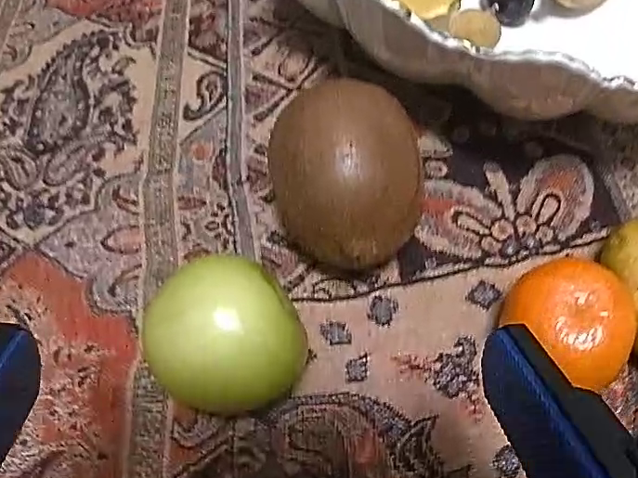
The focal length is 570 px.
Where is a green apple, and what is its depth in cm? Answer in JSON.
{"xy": [222, 332], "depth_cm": 14.9}
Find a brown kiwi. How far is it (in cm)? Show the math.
Position in the image: (347, 174)
Opposite edges: (345, 77), (345, 271)
Span in the image = 271 - 77 = 194 px
Actual span ≈ 6.3 cm
Depth = focal length * actual span / span in the image = 570 * 6.3 / 194 = 18.5 cm
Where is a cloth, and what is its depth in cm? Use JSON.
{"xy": [101, 116], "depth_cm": 25.3}
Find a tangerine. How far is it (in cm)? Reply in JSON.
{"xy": [568, 322], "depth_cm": 14.8}
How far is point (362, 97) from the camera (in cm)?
18.2
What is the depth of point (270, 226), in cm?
21.4
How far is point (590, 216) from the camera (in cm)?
20.6
